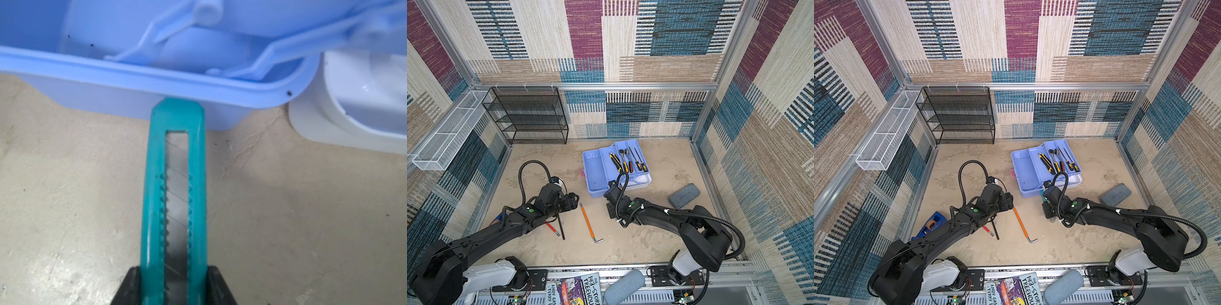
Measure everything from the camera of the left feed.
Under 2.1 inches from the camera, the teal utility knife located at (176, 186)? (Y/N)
N.
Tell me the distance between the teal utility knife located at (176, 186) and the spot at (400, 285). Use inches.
6.5 inches.
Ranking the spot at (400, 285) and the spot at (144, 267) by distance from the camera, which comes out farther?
The spot at (400, 285).
